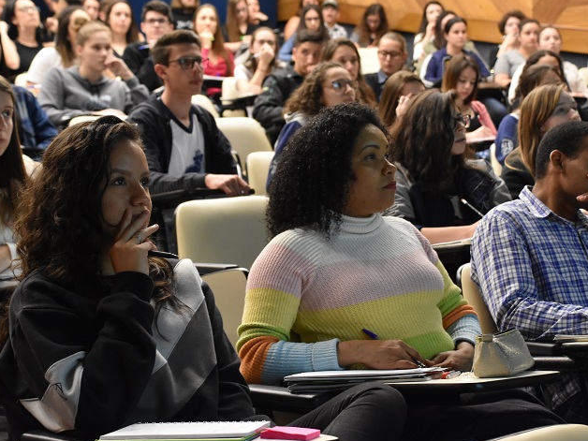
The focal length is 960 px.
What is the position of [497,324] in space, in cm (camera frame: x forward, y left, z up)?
(241, -51, -26)

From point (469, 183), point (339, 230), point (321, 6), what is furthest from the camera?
point (321, 6)

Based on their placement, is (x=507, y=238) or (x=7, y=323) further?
(x=507, y=238)

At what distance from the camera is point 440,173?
3.38 m

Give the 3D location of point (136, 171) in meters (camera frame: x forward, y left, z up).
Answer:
(1.75, 0.29, 0.09)

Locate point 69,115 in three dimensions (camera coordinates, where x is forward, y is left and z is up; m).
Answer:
(4.92, 1.14, 0.54)

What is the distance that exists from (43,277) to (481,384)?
801mm

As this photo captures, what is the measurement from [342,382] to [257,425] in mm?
443

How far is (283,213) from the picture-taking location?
7.24ft

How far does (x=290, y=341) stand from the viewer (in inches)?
82.7

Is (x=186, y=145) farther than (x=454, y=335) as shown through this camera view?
Yes

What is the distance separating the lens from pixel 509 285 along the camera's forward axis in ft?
7.72

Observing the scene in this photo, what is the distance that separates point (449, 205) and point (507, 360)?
1584 millimetres

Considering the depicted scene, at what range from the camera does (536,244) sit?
2.43 m

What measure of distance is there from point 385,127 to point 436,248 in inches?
29.7

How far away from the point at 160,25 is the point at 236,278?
534 centimetres

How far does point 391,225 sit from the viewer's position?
7.44 feet

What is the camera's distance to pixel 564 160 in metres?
2.54

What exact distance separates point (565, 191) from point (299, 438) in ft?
4.46

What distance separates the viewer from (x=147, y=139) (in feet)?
13.1

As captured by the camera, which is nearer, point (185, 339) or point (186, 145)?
point (185, 339)

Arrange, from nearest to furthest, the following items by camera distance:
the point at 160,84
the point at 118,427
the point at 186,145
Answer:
the point at 118,427 → the point at 186,145 → the point at 160,84

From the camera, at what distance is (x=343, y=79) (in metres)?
4.38
